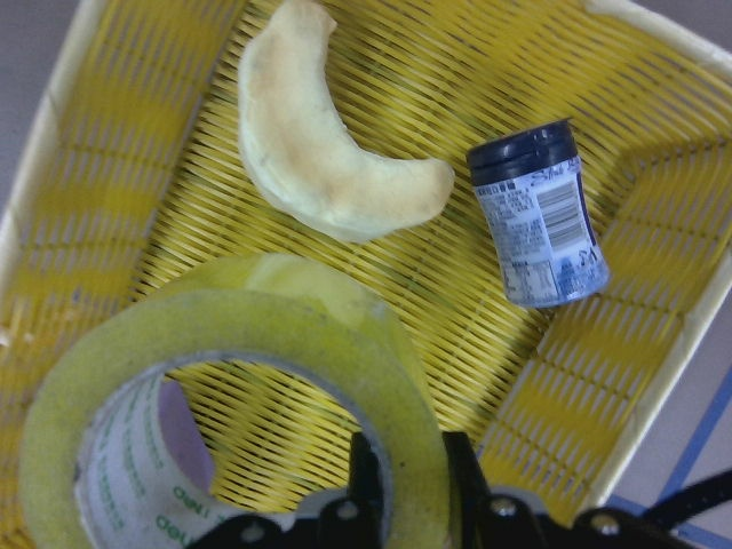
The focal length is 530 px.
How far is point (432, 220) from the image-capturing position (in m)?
0.287

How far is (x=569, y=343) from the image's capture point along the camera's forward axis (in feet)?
0.927

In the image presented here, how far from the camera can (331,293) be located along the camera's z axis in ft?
0.450

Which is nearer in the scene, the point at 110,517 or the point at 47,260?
the point at 110,517

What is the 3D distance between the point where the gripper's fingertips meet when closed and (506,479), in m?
0.150

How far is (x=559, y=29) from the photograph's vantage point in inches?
9.26

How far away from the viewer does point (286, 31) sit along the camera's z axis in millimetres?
233

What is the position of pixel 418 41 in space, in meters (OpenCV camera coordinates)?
(0.025, -0.117, 0.265)

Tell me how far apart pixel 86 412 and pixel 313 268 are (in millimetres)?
68

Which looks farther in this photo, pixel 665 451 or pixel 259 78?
pixel 665 451

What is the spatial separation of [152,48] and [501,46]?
0.534 ft

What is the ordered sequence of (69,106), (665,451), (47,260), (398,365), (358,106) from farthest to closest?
(665,451) > (358,106) > (47,260) > (69,106) > (398,365)

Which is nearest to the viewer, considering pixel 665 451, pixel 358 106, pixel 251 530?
pixel 251 530

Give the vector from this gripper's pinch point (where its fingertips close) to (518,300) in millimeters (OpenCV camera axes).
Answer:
(60, -46, 93)

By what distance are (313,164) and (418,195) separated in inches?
2.03

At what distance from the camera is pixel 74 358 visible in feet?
0.414

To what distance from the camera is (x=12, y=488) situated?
0.912ft

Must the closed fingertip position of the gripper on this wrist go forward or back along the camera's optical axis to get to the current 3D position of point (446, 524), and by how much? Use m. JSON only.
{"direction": "back", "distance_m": 0.026}

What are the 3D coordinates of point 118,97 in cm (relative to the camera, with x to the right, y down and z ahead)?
(-11.0, -7.9, 23.3)

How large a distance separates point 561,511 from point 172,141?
0.261 metres

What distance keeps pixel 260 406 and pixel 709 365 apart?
26.2cm

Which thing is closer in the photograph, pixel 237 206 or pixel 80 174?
pixel 80 174

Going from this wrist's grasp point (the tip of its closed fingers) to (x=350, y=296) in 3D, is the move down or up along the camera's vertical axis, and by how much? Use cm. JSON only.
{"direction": "up", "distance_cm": 5.2}

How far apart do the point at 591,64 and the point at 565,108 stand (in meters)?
0.030

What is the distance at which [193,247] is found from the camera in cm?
28.7

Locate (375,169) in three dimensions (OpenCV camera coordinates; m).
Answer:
(0.004, -0.050, 0.248)

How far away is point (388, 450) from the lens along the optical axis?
0.130 m
